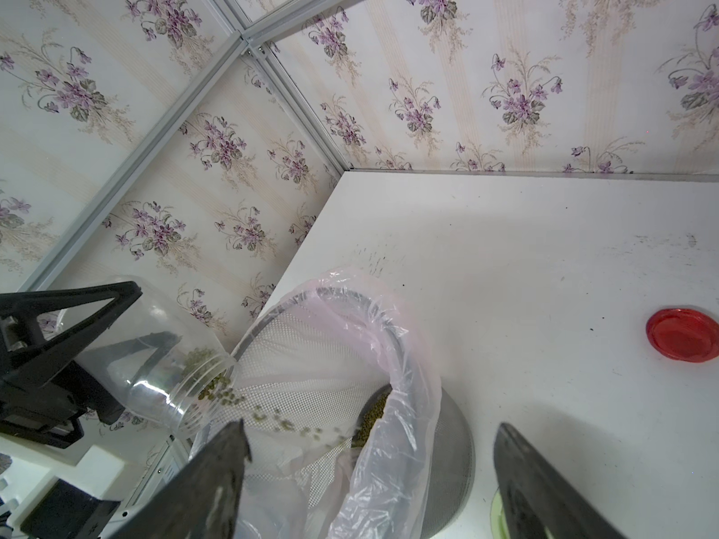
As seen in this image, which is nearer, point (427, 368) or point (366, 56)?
point (427, 368)

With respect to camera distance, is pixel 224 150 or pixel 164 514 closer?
pixel 164 514

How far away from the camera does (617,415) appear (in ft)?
1.156

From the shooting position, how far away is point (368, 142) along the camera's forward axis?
795 millimetres

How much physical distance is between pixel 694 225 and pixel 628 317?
0.157 m

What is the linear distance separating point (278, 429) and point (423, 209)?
0.498 m

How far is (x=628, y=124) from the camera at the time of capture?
0.453 metres

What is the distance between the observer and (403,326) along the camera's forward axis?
0.245 m

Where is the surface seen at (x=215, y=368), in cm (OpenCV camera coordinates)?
(-11.5, 7.4, 24.6)

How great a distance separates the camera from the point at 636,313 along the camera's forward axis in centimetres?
38.8

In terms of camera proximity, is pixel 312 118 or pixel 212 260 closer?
pixel 212 260

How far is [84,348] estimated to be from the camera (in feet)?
0.701

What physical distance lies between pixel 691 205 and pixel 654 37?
217 mm

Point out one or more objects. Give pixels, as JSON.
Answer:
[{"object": "clear lidless jar", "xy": [157, 368]}]

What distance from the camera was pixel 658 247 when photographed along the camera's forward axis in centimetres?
41.1

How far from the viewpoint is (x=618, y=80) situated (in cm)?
42.4

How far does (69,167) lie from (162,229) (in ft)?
0.555

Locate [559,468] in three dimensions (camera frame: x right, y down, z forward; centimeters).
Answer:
(24.0, 22.3, 35.8)
